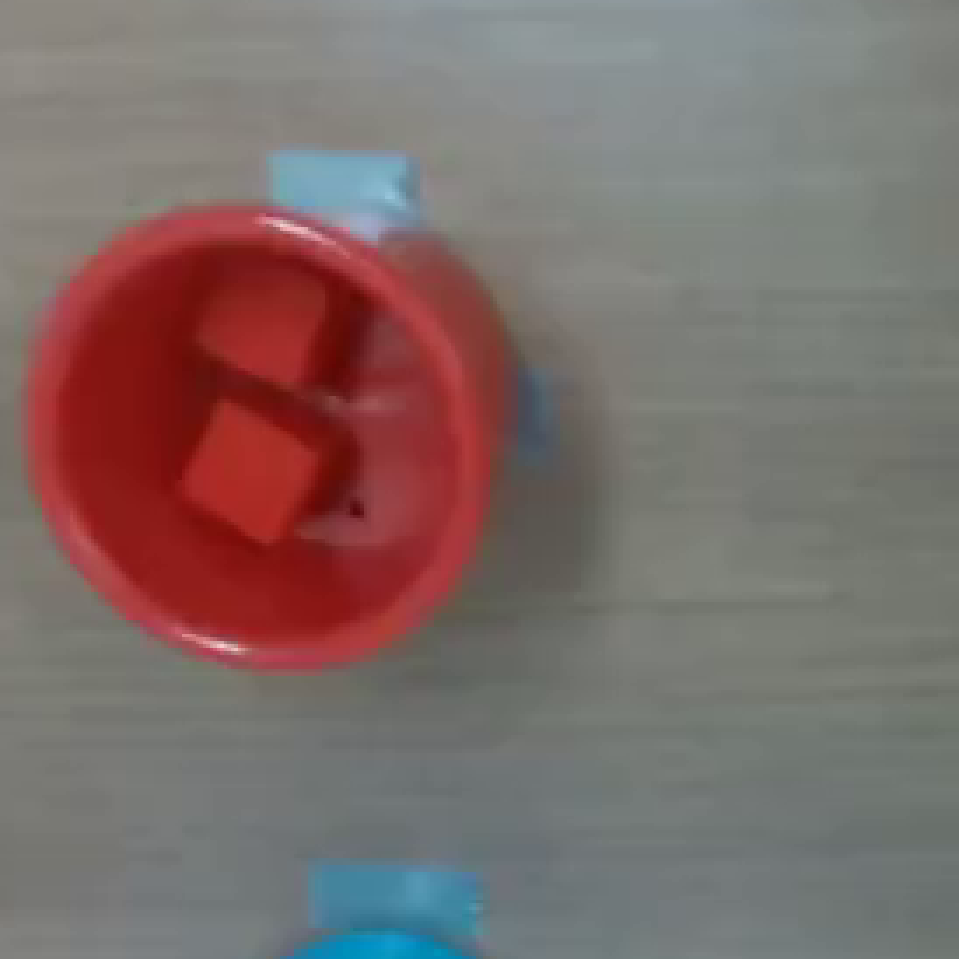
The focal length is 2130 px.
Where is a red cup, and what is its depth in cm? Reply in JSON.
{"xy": [271, 397], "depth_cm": 48.5}
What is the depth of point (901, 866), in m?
0.522
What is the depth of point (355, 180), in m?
0.483
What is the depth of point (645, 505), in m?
0.500
